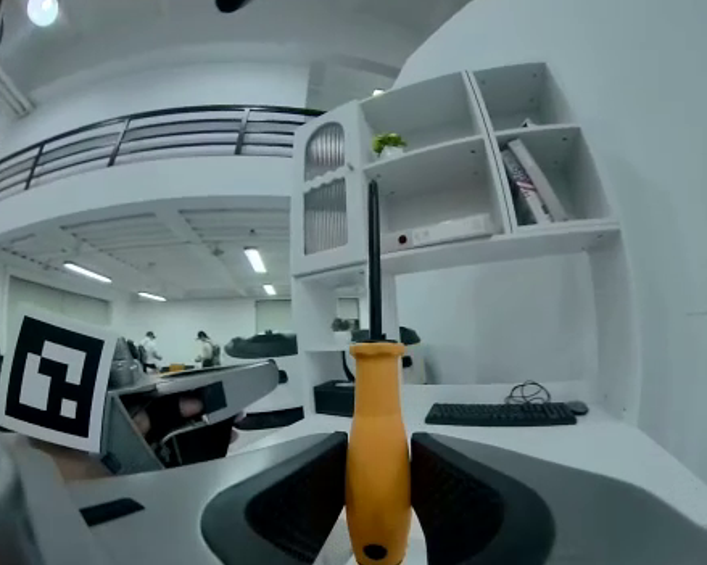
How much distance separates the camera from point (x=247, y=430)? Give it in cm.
113.9
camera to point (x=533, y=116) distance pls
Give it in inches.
27.5
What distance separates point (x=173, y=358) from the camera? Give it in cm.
424.6
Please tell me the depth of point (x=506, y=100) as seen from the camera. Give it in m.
0.704
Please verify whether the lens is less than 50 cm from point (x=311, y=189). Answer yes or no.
no
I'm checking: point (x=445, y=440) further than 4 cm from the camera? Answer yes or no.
yes
